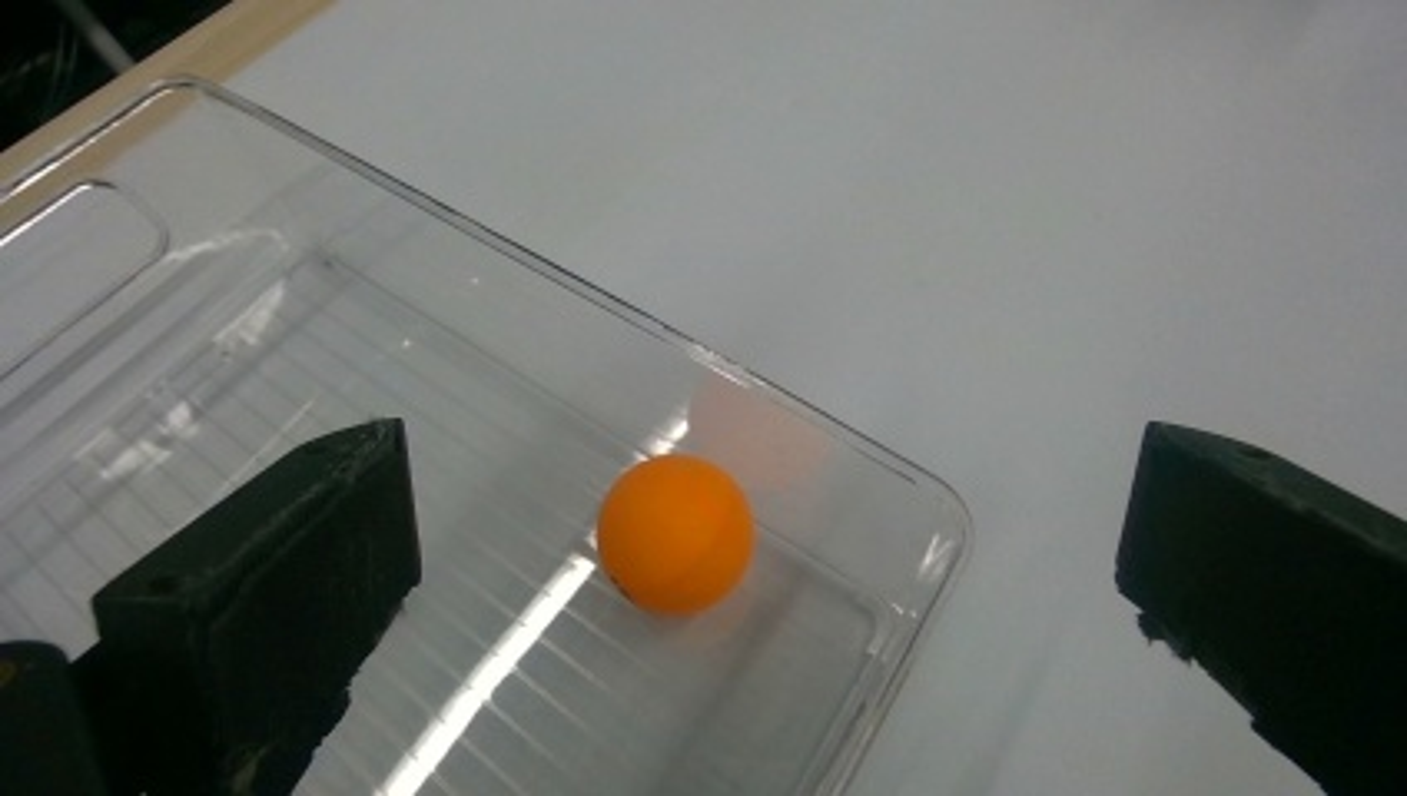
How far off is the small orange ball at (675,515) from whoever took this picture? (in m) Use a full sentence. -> Relative to the camera, the small orange ball at (675,515) sits at a depth of 0.169 meters.
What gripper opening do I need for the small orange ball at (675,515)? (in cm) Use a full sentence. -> The small orange ball at (675,515) measures 3.7 centimeters across.
